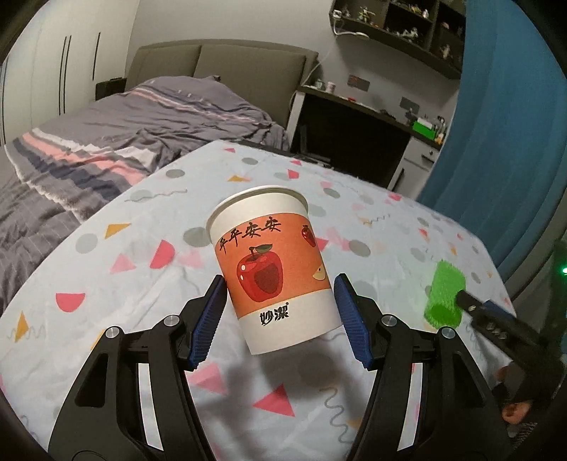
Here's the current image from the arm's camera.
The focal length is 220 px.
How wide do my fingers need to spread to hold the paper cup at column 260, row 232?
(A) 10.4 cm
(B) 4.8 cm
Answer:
(B) 4.8 cm
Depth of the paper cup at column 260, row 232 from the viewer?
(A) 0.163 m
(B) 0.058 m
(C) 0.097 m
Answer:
(C) 0.097 m
